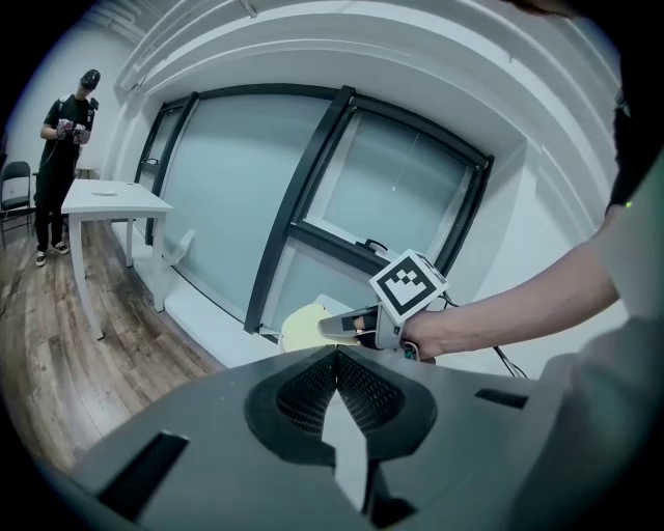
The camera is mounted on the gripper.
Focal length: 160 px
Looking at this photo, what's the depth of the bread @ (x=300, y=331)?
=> 27.4 cm
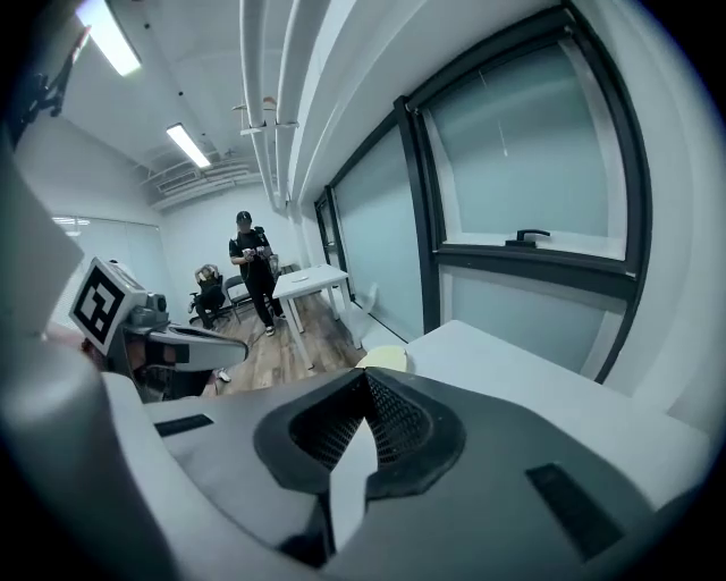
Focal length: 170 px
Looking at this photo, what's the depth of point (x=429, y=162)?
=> 70.7 cm
